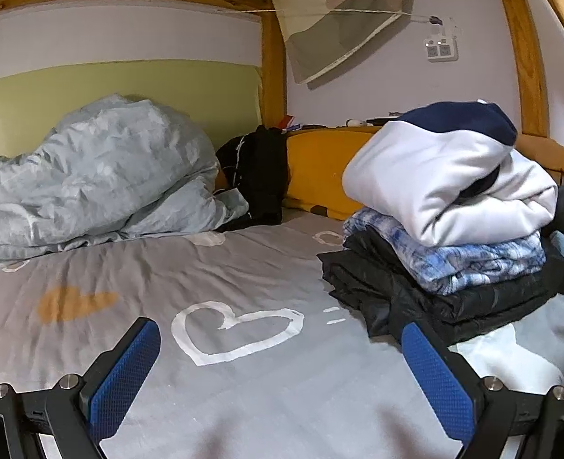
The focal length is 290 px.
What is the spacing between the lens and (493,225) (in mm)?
212

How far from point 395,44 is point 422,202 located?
2.670 ft

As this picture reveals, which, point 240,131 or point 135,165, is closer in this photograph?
point 135,165

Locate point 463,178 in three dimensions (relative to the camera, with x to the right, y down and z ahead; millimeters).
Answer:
(151, -44, 201)

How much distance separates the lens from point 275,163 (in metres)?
0.849

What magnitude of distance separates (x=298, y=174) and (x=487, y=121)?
651 millimetres

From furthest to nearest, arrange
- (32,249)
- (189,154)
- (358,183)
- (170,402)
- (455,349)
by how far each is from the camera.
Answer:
1. (189,154)
2. (32,249)
3. (358,183)
4. (455,349)
5. (170,402)

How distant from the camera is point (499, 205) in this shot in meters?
0.216

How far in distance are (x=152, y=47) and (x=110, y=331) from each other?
3.354 ft

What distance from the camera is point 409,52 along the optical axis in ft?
2.295

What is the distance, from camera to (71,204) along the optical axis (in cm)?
46.1

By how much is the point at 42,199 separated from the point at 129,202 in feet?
0.727

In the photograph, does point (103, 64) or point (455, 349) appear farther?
point (103, 64)

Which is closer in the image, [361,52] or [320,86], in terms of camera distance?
[361,52]

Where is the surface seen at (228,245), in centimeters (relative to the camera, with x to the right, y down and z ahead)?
(-10.0, 3.0, 53.2)

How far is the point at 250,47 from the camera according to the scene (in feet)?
3.524

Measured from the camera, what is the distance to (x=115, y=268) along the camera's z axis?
0.430m

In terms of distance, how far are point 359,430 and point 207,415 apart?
4.17 inches

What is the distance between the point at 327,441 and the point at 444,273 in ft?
0.528

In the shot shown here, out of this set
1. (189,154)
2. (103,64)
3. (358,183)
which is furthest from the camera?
(103,64)

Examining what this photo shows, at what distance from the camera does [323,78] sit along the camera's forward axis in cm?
100.6

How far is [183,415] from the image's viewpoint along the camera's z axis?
165 millimetres

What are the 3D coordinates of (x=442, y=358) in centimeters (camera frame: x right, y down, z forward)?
(5.1, 4.0, 7.3)
